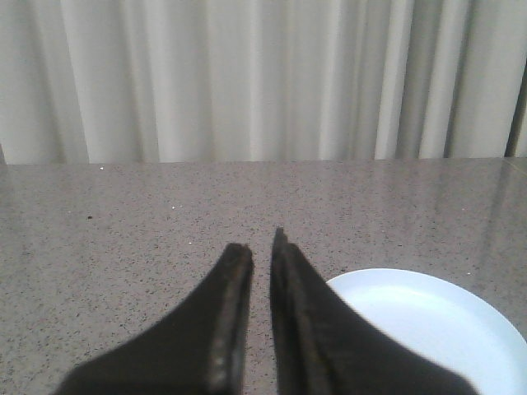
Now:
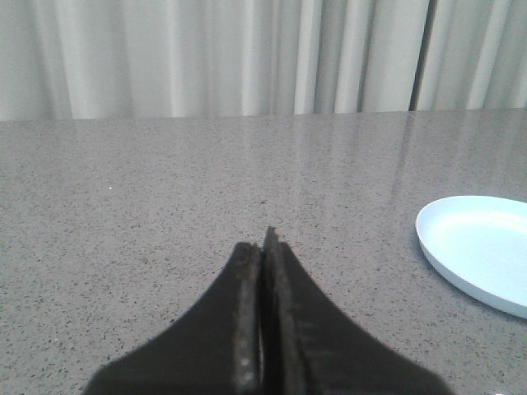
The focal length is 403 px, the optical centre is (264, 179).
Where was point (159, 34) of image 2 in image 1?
[241, 83]
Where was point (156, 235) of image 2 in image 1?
hidden
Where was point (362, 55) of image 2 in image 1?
[452, 98]
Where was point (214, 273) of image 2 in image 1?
hidden
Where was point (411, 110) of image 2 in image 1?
[507, 156]
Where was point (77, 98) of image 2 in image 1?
[164, 142]
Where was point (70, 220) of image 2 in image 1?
[152, 277]
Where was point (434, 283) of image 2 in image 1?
out of view
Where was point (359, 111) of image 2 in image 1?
[447, 157]
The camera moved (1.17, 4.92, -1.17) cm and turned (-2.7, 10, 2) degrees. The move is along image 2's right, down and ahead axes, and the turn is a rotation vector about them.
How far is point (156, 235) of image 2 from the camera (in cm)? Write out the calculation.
Match in image 1: hidden, so can't triangulate
Depth by eye ≈ 41.2 cm
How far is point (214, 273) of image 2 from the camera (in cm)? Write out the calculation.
Match in image 1: hidden, so can't triangulate
Depth by eye ≈ 36.1 cm
